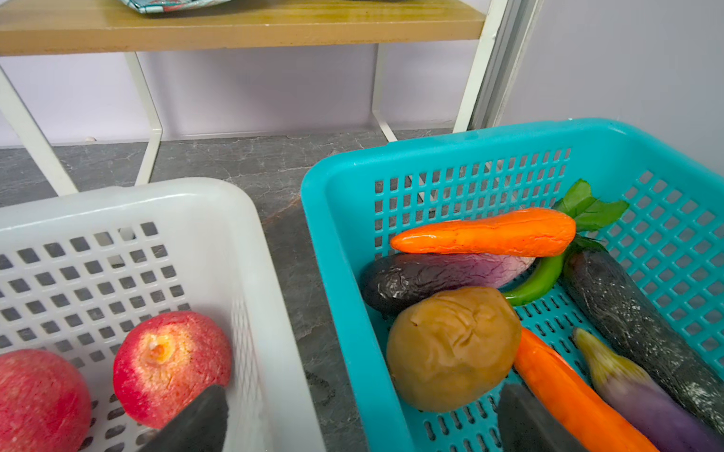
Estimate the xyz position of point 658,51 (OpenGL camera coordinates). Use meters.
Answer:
(0.243, 0.134, -0.259)

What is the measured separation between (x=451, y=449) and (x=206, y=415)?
0.158 meters

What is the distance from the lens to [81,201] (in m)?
0.158

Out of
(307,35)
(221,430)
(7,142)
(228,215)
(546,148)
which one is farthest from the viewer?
(7,142)

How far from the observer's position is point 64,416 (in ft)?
0.498

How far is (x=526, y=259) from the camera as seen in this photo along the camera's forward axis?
0.255 m

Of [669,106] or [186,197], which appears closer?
[186,197]

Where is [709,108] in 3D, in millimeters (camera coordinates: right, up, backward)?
(257, 81, -234)

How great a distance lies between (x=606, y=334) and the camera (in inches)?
8.92

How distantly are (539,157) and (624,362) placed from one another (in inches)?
5.44

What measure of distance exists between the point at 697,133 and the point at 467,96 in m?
0.177

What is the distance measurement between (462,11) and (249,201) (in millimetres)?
190

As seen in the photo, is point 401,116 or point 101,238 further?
point 401,116

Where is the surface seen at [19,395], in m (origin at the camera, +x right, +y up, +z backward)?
(-0.152, -0.071, -0.142)

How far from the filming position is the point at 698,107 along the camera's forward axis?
24.0 centimetres

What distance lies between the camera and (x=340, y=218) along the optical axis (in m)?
0.199

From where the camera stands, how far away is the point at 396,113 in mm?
462

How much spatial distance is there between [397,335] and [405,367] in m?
0.016

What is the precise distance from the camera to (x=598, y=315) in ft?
0.746

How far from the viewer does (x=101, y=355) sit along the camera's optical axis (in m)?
0.193

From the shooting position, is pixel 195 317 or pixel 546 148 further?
pixel 546 148

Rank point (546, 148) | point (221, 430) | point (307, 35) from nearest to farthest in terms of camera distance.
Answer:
point (221, 430), point (307, 35), point (546, 148)

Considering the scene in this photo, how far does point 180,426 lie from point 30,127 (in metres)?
0.202
